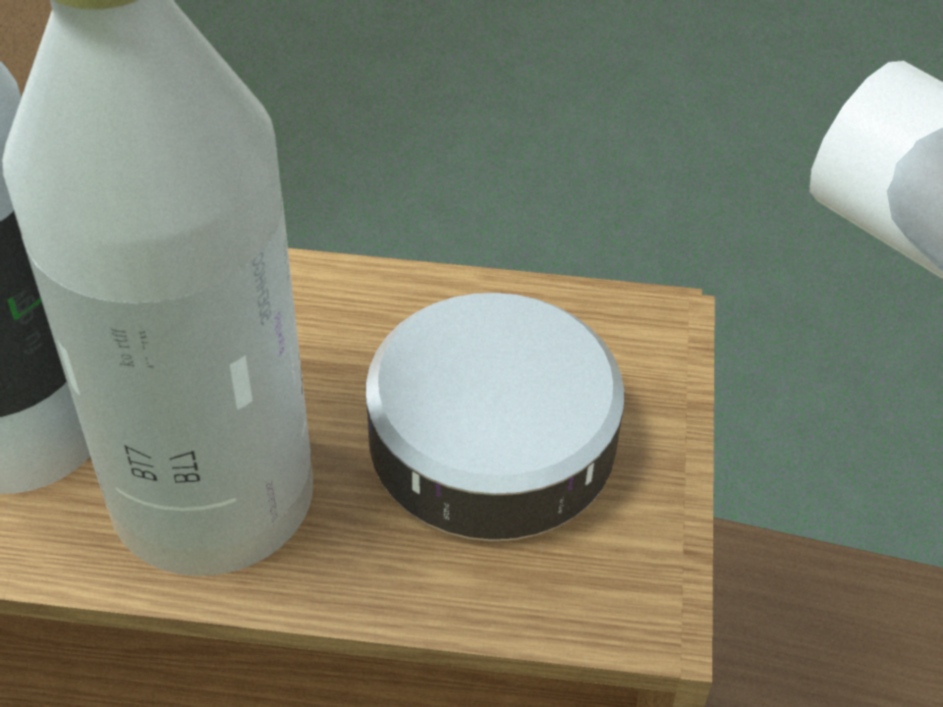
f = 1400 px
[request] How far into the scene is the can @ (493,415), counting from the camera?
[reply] 44.9 centimeters
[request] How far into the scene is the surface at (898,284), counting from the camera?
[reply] 212.5 centimeters
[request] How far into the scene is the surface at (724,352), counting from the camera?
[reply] 202.9 centimeters
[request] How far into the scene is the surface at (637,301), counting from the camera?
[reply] 53.1 centimeters
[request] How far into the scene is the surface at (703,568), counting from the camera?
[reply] 45.4 centimeters
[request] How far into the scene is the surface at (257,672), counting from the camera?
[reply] 58.7 centimeters
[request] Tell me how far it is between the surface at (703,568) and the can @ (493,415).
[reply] 8.4 centimeters
